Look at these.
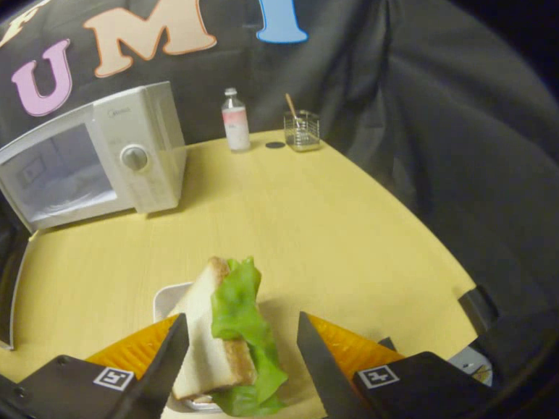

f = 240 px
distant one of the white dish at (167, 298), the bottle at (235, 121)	bottle
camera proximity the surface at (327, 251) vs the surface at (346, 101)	surface at (327, 251)
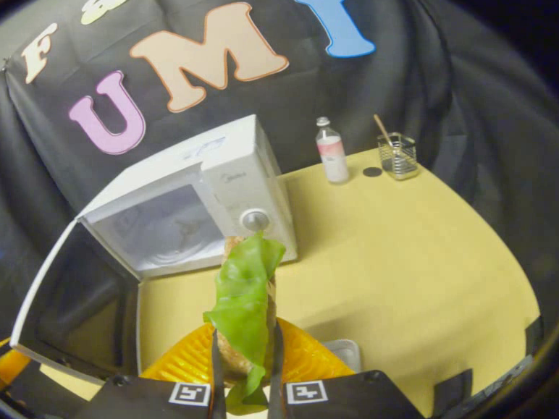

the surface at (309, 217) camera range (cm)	53.0
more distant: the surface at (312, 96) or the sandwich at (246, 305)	surface at (312, 96)
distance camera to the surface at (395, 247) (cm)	39.0
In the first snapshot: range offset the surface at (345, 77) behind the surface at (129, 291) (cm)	40.6
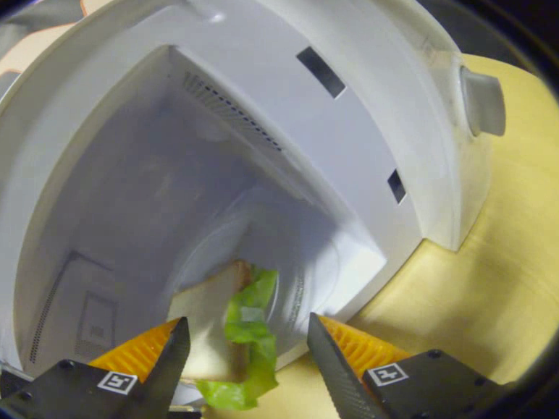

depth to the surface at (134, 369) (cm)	6.1
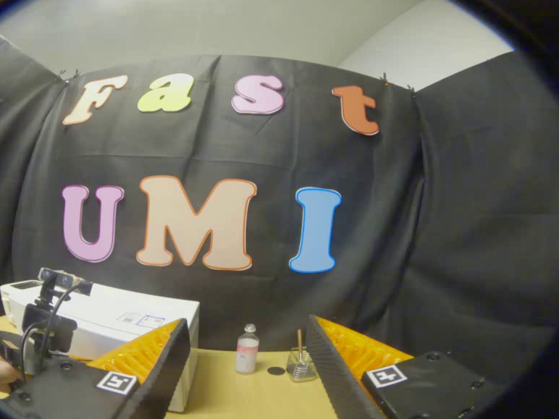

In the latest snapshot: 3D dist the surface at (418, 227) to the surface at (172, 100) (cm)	109.1
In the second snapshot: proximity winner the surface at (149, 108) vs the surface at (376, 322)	surface at (376, 322)
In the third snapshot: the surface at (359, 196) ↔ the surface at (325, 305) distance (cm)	9.7
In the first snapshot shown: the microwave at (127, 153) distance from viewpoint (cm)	29.5
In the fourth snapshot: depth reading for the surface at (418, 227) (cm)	79.4
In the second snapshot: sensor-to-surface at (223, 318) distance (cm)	9.5
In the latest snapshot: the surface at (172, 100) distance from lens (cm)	72.1
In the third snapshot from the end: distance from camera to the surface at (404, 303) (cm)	29.6
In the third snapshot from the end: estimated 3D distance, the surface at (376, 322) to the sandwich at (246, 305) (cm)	27.9
